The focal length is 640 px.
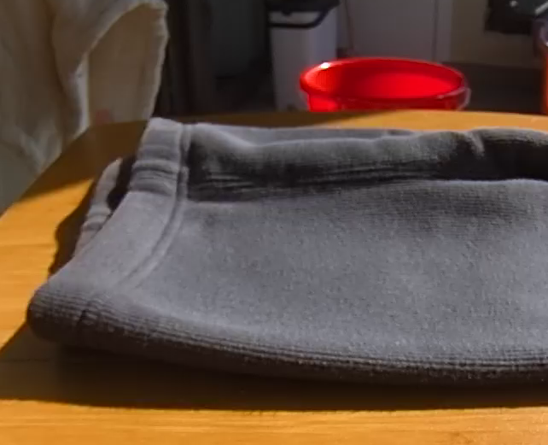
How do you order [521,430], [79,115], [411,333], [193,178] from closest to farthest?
[521,430] < [411,333] < [193,178] < [79,115]

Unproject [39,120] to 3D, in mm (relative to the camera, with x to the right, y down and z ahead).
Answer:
(-169, -80, 440)

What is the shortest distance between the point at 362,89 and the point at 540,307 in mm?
1293

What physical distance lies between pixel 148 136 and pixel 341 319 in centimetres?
14.8

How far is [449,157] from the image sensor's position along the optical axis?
0.249 m

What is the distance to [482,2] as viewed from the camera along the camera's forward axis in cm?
238.3

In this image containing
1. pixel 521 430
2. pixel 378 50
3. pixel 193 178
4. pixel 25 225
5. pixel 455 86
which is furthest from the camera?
pixel 378 50

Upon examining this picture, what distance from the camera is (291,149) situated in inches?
10.64

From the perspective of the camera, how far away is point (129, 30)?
492 mm

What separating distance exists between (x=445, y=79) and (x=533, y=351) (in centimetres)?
120.0

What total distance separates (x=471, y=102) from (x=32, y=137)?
2.011 m

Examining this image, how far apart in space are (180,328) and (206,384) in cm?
2.1

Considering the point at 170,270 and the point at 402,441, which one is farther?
the point at 170,270

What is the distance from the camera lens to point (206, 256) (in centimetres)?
23.3

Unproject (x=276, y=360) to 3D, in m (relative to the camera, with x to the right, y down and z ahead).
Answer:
(0.000, 0.040, 0.185)

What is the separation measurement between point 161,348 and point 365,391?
63 millimetres

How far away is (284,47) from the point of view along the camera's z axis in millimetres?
2052

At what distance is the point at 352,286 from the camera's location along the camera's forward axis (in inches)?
8.40

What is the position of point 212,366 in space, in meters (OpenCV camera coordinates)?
(-0.019, 0.043, 0.188)

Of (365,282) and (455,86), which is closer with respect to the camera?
(365,282)

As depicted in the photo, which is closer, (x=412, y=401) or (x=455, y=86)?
(x=412, y=401)

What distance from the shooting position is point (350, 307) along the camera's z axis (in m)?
0.204

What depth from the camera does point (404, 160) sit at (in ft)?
0.834
